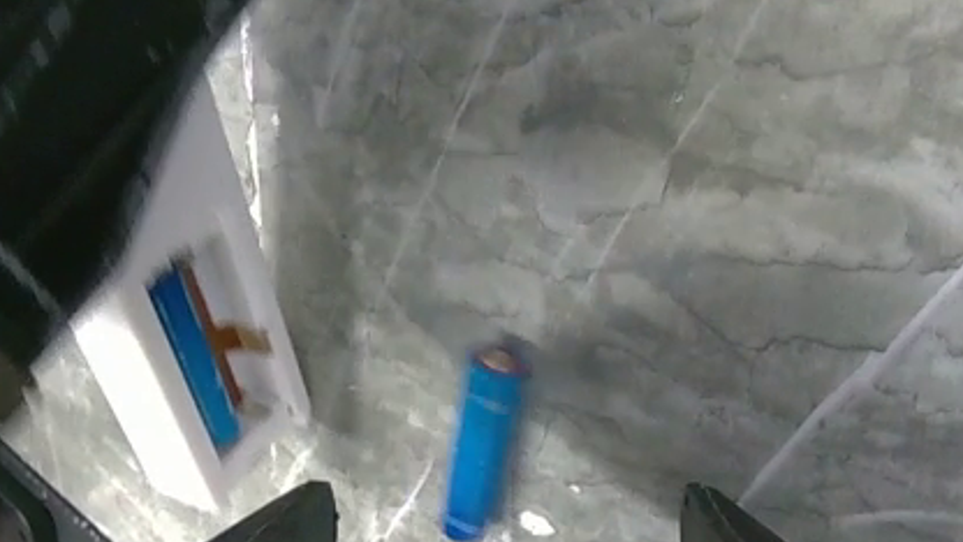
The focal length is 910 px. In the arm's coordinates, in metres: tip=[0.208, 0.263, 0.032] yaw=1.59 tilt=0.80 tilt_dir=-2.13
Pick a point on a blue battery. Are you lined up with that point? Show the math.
Blue battery: at (491, 406)
Going straight down, the gripper lands at: (586, 453)
Offset right in the picture ≈ -0.018 m
Offset up in the picture ≈ 0.005 m
Picture right, in the arm's axes = (cos(yaw), sin(yaw)) = (cos(1.59), sin(1.59)) = (-0.019, 1.000)
Picture up, in the arm's axes = (-sin(yaw), cos(yaw)) = (-1.000, -0.019)
Move = offset right × picture right + offset up × picture up = -0.018 × (-0.019, 1.000) + 0.005 × (-1.000, -0.019) = (-0.005, -0.018) m
Target = tip + move = (0.208, 0.263) + (-0.005, -0.018) = (0.203, 0.245) m
Length of the move = √((-0.005)² + (-0.018)²) = 0.019 m
Lined up (within 0.02 m)? 0.019 < 0.02, so yes
